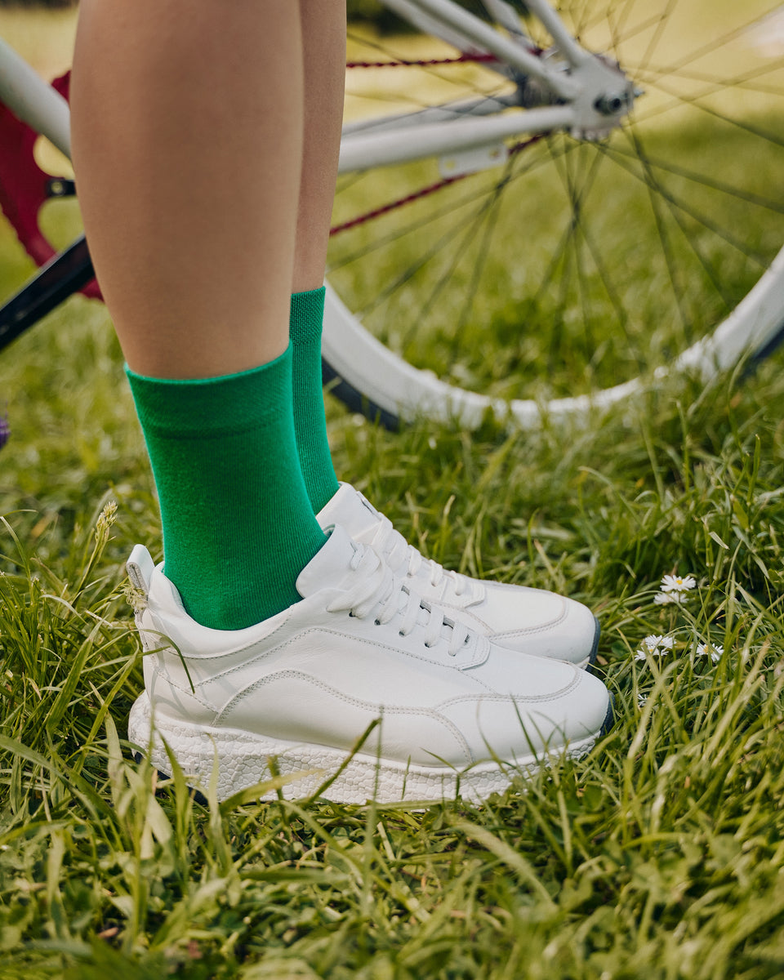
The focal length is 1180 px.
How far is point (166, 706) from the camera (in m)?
0.718
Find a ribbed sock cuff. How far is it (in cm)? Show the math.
Position in the image: (211, 398)
Endpoints: (137, 411), (290, 389)
Apparent span = √((290 − 137)² + (411 − 389)²) = 155 px
Real span ≈ 8.3 cm
Distance = focal length × real span / apparent span = 1180 × 8.3 / 155 = 63.2 cm
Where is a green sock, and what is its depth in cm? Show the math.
Position in the image: (229, 490)
Endpoints: (211, 378), (249, 625)
Apparent span = √((249 − 211)² + (625 − 378)²) = 250 px
Real span ≈ 14.1 cm
Distance = focal length × real span / apparent span = 1180 × 14.1 / 250 = 66.6 cm
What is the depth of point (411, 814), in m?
0.696
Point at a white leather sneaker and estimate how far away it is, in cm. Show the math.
Position in the image: (352, 688)
Endpoints: (144, 668), (611, 715)
Apparent span = √((611 − 144)² + (715 − 668)²) = 469 px
Real span ≈ 28.1 cm
Distance = focal length × real span / apparent span = 1180 × 28.1 / 469 = 70.7 cm
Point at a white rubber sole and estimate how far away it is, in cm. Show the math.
Position in the image: (313, 763)
Endpoints: (128, 736), (579, 755)
Apparent span = √((579 − 128)² + (755 − 736)²) = 451 px
Real span ≈ 27.2 cm
Distance = focal length × real span / apparent span = 1180 × 27.2 / 451 = 71.2 cm
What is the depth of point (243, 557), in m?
0.679
